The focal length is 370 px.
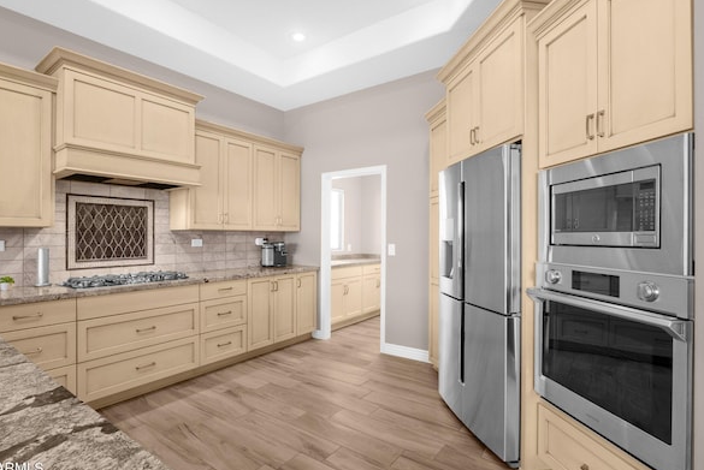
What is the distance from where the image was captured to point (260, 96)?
14.7ft

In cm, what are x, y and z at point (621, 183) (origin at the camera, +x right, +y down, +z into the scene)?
(108, -21, 151)

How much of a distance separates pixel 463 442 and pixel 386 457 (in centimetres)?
51

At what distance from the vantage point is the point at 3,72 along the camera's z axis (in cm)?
241

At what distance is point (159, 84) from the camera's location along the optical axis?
309cm

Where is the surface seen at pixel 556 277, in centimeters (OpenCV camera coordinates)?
(98, 20, 181)

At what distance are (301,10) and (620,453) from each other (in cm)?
369

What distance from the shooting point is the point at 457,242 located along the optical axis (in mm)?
2537

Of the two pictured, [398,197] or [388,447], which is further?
[398,197]

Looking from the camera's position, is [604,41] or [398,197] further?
[398,197]

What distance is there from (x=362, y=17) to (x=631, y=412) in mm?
3442

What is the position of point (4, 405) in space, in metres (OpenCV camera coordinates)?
(-0.74, 0.37, 0.77)

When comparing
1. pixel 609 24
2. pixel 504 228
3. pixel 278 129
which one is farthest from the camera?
pixel 278 129

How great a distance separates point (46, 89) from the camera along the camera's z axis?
2.59 meters

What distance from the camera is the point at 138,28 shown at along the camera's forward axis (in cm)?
297

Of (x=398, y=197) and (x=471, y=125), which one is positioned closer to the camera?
(x=471, y=125)

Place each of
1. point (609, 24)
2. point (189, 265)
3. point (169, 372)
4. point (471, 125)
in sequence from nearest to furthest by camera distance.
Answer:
1. point (609, 24)
2. point (471, 125)
3. point (169, 372)
4. point (189, 265)

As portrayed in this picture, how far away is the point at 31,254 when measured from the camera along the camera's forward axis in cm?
276

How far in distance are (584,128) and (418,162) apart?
2.24 metres

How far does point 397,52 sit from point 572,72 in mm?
1976

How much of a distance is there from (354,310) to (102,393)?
10.6 ft

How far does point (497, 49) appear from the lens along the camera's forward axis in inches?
86.7

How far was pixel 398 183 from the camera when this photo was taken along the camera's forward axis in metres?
4.02
